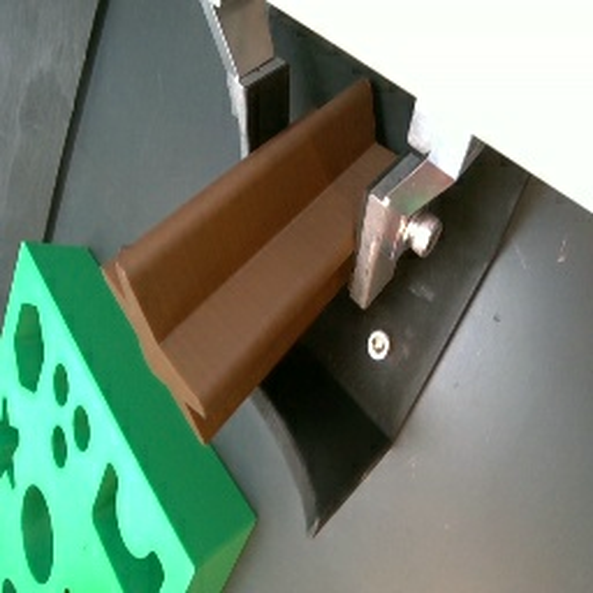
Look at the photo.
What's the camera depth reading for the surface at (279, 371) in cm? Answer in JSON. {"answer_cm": 15}
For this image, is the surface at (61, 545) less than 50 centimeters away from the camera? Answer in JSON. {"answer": true}
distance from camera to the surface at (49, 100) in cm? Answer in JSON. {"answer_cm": 31}
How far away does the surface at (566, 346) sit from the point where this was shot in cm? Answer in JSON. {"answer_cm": 13}
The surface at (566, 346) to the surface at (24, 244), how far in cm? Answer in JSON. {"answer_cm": 33}
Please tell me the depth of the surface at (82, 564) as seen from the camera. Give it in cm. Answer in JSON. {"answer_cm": 23}
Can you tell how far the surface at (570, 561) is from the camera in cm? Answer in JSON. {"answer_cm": 13}
